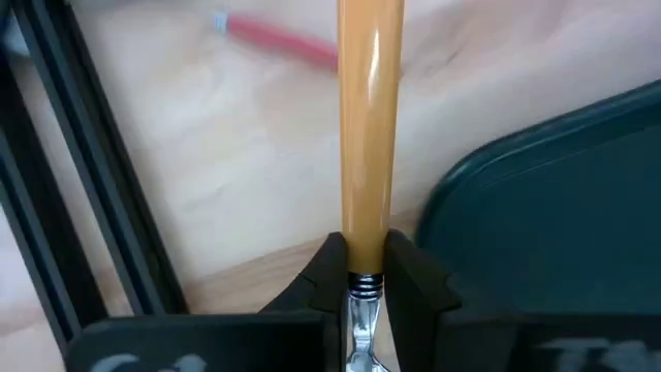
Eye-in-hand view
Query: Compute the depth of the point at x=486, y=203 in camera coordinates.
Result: approximately 0.184 meters
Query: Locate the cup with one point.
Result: I'd need a view that shows the cup, and this one doesn't.
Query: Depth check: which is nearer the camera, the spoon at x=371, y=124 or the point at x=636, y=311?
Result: the spoon at x=371, y=124
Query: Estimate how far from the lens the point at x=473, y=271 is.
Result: approximately 0.187 meters
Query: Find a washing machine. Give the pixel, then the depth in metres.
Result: I don't see the washing machine anywhere in the frame.
